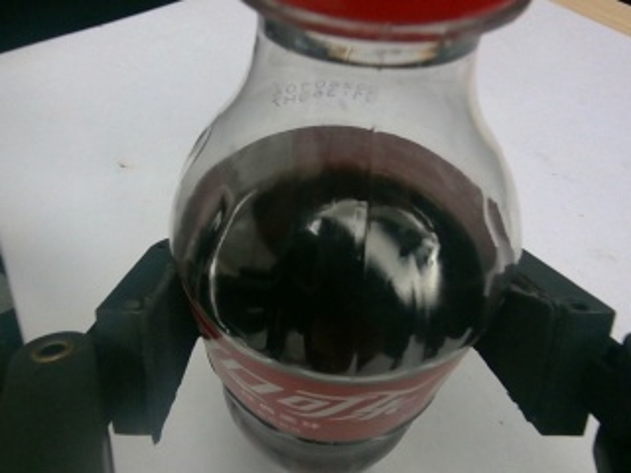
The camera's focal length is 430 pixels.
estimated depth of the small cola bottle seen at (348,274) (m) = 0.069
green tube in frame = no
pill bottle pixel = can't see any pill bottle
